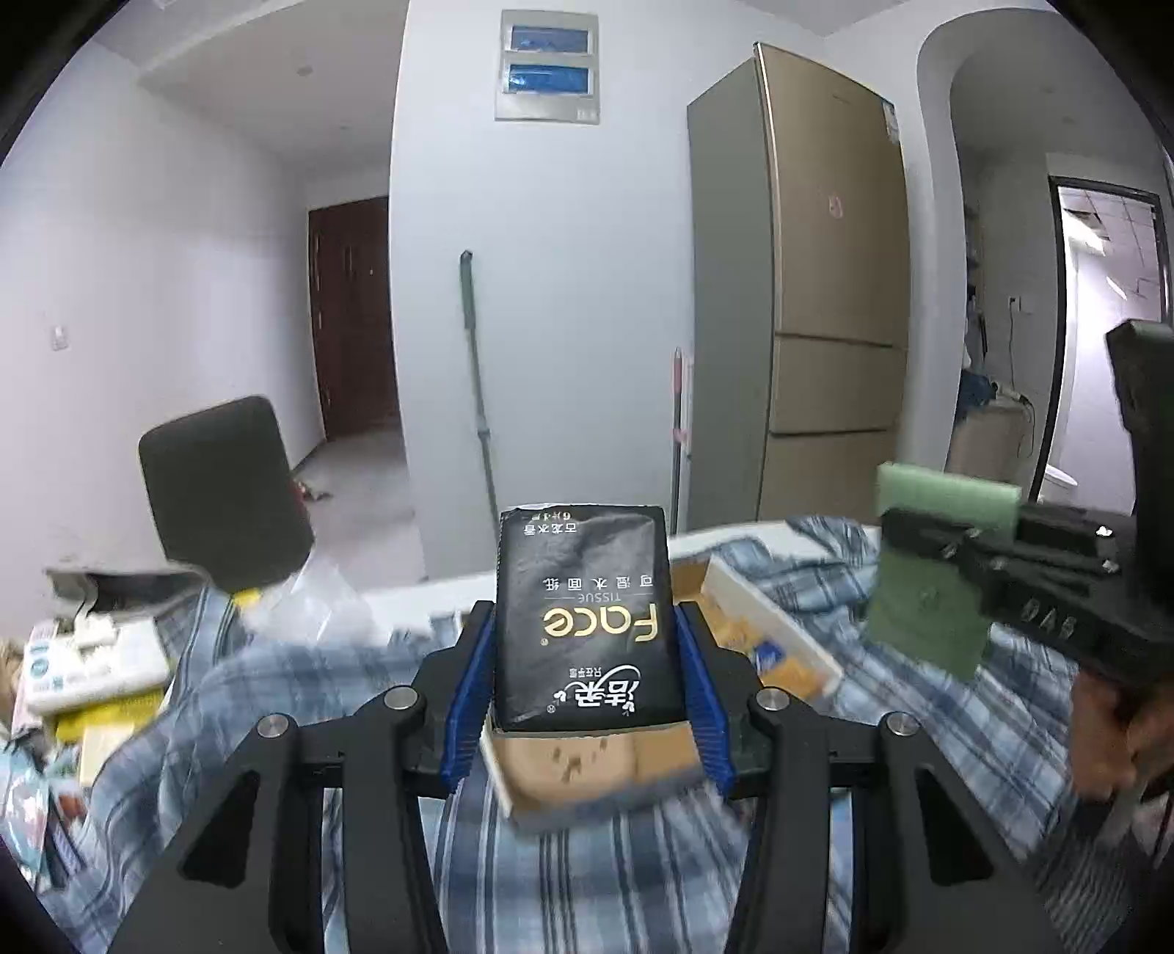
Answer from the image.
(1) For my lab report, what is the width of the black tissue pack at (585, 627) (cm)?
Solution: My estimate is 4.5 cm.
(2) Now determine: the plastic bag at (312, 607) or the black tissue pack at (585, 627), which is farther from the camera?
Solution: The plastic bag is deeper.
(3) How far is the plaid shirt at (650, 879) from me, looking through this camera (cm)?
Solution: Looks like 17.5 cm.
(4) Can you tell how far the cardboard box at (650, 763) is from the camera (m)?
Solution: Close to 0.251 m.
